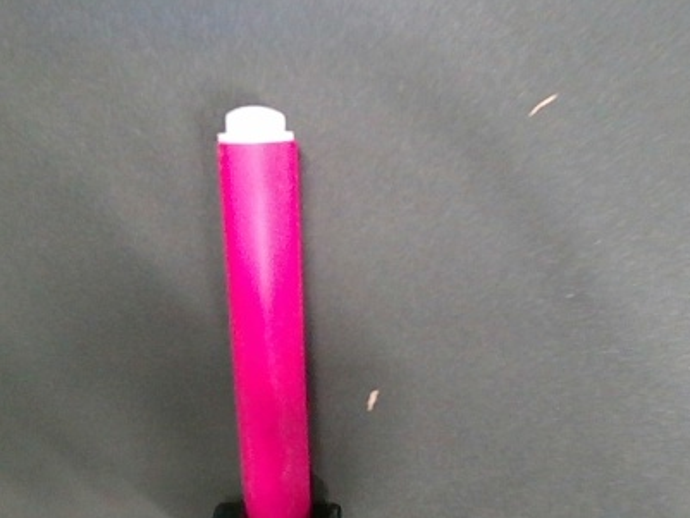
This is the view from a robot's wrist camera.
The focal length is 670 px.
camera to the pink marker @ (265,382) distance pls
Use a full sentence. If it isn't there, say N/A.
The camera is separated from the pink marker @ (265,382) by 13.4 cm.
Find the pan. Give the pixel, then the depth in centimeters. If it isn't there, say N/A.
N/A
